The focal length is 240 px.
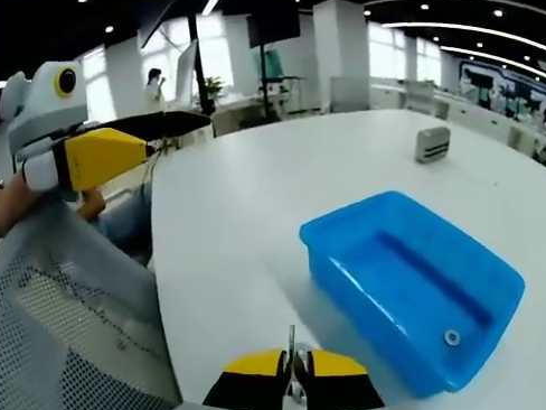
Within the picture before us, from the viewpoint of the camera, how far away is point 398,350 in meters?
0.107

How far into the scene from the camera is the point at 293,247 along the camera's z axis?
248 mm

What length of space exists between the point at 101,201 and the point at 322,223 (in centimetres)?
94.3

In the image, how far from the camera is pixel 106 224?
2.566 feet

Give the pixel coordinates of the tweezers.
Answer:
(291, 343)

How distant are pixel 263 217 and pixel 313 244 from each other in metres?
0.139

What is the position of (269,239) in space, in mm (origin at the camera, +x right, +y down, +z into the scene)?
(-5, 38, 265)

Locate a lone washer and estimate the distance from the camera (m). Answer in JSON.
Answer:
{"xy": [453, 336], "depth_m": 0.121}

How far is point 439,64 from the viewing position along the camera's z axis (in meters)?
4.313

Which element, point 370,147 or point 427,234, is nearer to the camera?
point 427,234

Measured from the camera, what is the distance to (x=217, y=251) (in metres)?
0.258

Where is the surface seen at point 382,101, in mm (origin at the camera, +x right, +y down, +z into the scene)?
(1444, -1478, 2787)

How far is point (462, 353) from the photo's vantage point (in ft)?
0.351

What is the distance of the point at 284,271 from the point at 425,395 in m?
0.165

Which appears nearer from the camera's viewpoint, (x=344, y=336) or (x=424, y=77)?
(x=344, y=336)

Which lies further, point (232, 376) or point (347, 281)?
point (347, 281)

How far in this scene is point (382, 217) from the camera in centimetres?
22.7

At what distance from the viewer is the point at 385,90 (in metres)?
2.666

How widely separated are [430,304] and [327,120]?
733 millimetres
